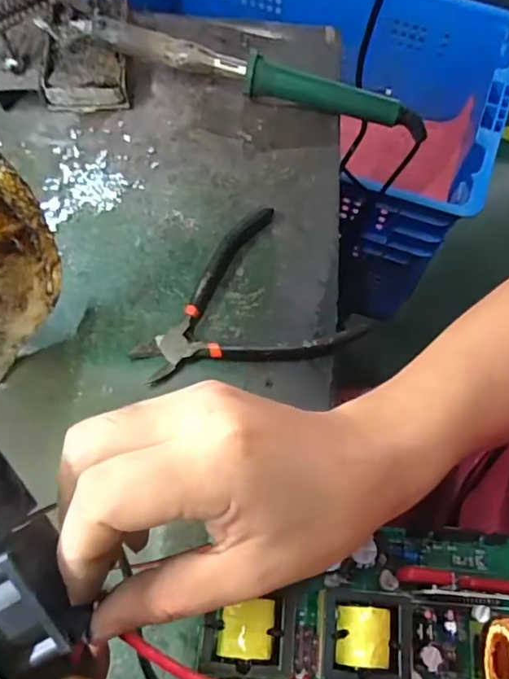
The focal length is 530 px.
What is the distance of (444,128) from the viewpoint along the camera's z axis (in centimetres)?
100.8

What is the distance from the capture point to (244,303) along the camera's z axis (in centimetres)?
37.9

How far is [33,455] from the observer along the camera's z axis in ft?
1.066

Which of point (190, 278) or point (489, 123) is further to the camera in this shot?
point (489, 123)

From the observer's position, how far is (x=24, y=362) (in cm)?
35.7

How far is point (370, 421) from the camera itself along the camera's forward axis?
0.235 meters

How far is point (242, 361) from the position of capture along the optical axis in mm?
353

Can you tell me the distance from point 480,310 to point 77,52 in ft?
1.252

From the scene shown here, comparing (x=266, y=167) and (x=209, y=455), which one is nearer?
(x=209, y=455)

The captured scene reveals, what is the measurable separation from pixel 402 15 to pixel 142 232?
730 millimetres

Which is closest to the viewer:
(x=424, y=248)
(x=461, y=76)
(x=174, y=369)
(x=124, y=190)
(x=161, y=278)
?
(x=174, y=369)

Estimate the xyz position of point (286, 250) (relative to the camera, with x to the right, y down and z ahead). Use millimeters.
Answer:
(24, -63, 399)

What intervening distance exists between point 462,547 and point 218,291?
23.3 cm

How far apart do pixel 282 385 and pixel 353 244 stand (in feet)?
1.617

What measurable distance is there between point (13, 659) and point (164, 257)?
0.285m

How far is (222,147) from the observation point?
446 millimetres

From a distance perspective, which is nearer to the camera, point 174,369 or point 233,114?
point 174,369

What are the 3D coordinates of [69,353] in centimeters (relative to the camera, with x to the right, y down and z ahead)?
(-12.3, 1.2, 36.0)

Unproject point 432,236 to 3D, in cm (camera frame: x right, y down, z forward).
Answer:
(23.8, -13.3, 71.8)

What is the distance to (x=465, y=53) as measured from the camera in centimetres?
91.6

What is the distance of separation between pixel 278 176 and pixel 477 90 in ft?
2.327

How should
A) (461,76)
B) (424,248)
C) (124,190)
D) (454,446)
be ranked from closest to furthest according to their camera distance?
(454,446), (124,190), (424,248), (461,76)

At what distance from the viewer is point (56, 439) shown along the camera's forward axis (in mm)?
330
